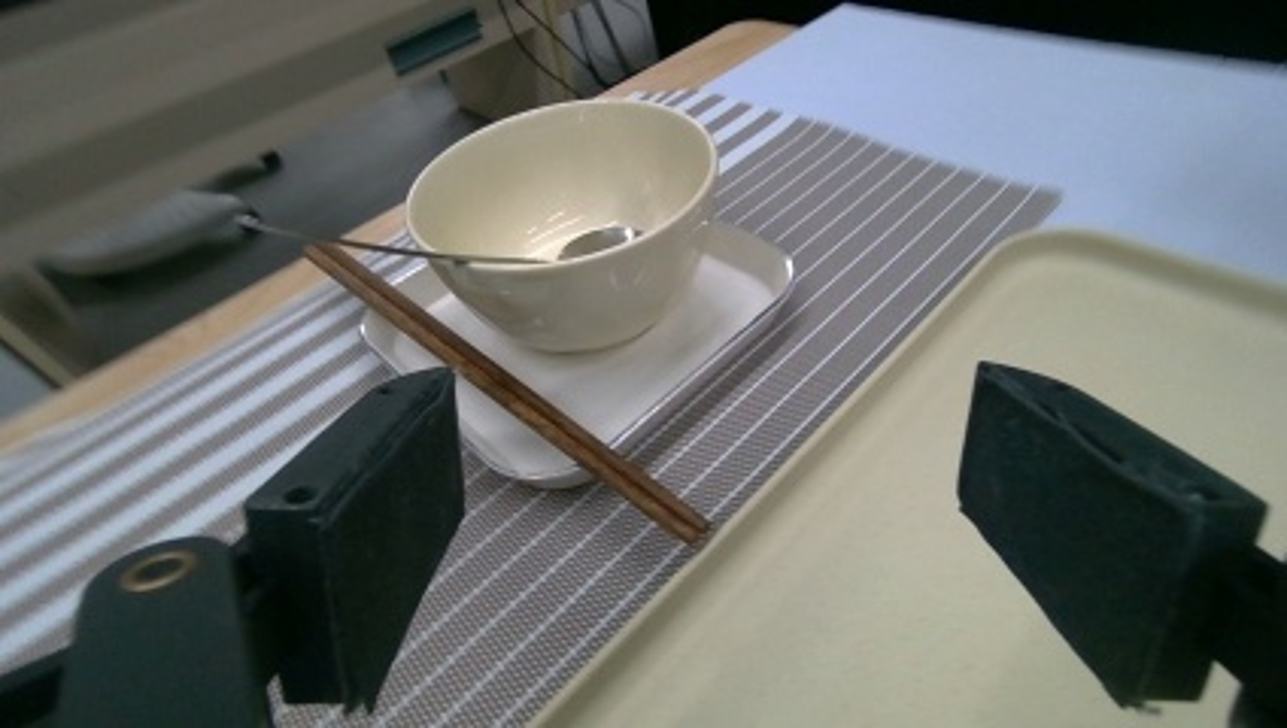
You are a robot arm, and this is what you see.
Based on the photo, is the cream bowl near (587, 165) too wide to grip with fingers that open to 50 millimeters? Answer in JSON. -> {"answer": true}
left or right: which way must the brown chopstick near (368, 286) shift to be centred horizontally in the frame? Answer in JSON. -> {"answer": "right"}
I'm trying to figure out the layout here. Is the brown chopstick near (368, 286) on the left or the right of the cream bowl near (587, 165) in the photo? Answer in JSON. -> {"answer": "left"}
